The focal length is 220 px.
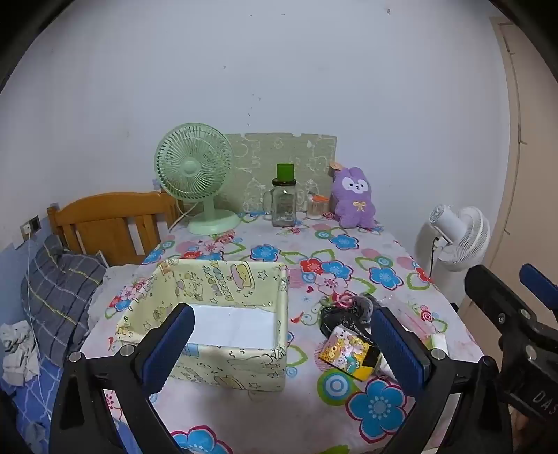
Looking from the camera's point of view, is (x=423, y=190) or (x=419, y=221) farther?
(x=419, y=221)

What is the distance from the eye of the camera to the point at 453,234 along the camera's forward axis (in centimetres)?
63.9

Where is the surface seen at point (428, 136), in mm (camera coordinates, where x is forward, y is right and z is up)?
(640, 597, 436)

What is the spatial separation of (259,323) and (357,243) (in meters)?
0.37

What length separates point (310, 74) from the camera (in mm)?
553

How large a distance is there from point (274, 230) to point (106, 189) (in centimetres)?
78.4

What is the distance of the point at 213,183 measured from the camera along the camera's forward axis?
527mm

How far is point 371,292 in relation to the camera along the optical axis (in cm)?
39.2

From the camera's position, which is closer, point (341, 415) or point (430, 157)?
point (341, 415)

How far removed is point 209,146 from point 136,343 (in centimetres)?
45.6

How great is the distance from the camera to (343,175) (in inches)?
26.69

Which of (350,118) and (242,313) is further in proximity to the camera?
(350,118)

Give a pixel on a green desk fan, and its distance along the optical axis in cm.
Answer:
(196, 174), 49.1 cm

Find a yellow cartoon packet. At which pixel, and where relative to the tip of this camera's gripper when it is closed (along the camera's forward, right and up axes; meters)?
[349,353], offset (0.113, 0.089, -0.107)

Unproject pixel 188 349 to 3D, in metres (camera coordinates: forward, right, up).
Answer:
(0.178, -0.091, -0.102)

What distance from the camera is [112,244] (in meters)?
0.79

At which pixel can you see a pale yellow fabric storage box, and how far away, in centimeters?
[222,314], 33.1 centimeters

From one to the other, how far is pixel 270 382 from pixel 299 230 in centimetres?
48.0

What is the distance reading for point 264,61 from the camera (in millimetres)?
526

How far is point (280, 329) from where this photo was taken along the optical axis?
0.21m

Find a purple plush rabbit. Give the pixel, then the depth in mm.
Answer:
(353, 198), 643 mm

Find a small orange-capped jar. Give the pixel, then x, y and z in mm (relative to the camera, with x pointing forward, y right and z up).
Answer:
(315, 205), at (695, 113, 126)
